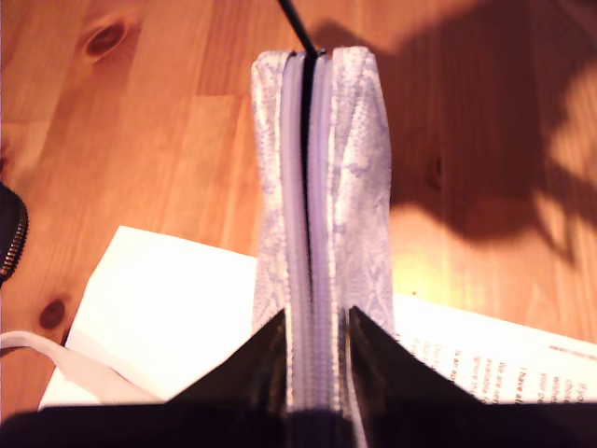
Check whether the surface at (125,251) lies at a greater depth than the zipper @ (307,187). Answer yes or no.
yes

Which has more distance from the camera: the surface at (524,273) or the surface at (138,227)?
the surface at (138,227)

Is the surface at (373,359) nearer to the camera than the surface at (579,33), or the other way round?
the surface at (373,359)

